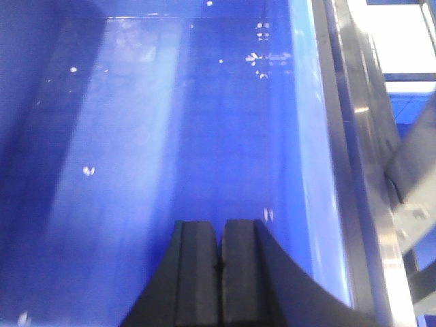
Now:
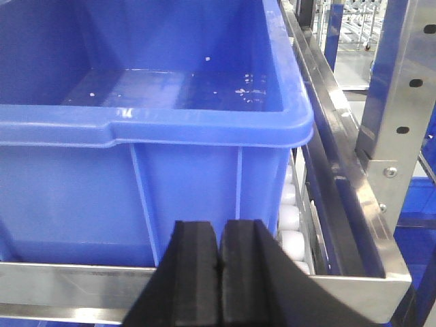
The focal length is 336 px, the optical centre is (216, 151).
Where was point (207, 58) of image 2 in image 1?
[209, 3]
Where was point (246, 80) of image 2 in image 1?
[259, 35]
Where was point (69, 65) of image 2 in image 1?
[38, 32]
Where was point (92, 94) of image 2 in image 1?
[73, 69]
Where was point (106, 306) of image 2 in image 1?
out of view
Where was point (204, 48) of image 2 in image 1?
out of view
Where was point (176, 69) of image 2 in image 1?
[170, 17]
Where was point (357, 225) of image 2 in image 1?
[377, 279]
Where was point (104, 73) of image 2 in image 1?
[82, 27]
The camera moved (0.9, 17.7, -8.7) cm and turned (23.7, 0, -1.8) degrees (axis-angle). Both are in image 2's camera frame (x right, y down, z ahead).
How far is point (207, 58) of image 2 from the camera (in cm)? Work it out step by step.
Match in image 1: (209, 3)
Lens distortion: small
Without the rotation = (209, 3) rotated by (-23.7, 0, 1.8) degrees = (212, 150)
Parallax in y = 150 − 58 = 92 px
Pixels from centre = 150 − 151 = -1 px
Depth = (focal length × move down − pixels from centre × move ahead) ÷ parallax = (336 × 17.7 − (-1) × (-8.7)) ÷ 92 = (5947.2 − 8.7) ÷ 92 = 5938.5 ÷ 92 = 64.5 cm
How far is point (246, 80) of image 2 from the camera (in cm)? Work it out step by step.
Match in image 1: (259, 35)
Lens distortion: small
Without the rotation = (259, 35) rotated by (-23.7, 0, 1.8) degrees = (258, 180)
Parallax in y = 180 − 80 = 100 px
Pixels from centre = 180 − 151 = 29 px
Depth = (focal length × move down − pixels from centre × move ahead) ÷ parallax = (336 × 17.7 − 29 × (-8.7)) ÷ 100 = (5947.2 − (-252.3)) ÷ 100 = 6199.5 ÷ 100 = 62.0 cm
